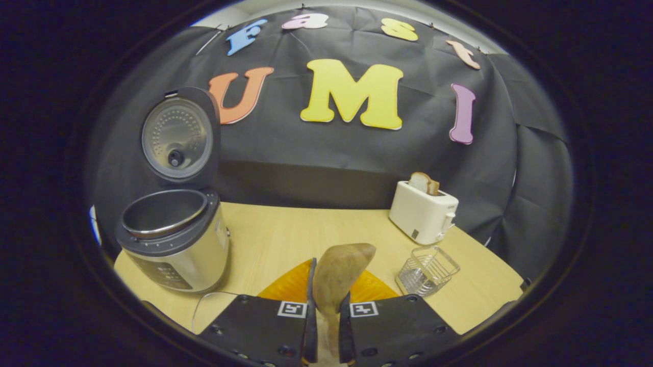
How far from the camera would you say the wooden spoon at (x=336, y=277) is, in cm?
7.9 centimeters

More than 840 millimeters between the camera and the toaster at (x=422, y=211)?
no

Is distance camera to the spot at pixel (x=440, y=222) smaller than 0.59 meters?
yes

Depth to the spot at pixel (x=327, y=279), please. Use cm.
7.9 centimeters

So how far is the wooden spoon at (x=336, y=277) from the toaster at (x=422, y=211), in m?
0.437 meters

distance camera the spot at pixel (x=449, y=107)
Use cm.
42.3 centimeters

